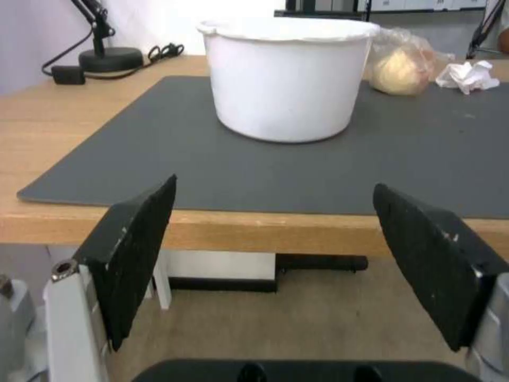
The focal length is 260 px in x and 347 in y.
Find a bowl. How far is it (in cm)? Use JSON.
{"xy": [286, 80], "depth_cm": 25.6}
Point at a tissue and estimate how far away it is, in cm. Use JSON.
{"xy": [468, 75], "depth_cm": 46.2}
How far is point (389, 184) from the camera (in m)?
0.237
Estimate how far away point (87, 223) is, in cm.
20.5
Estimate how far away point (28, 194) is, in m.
0.215
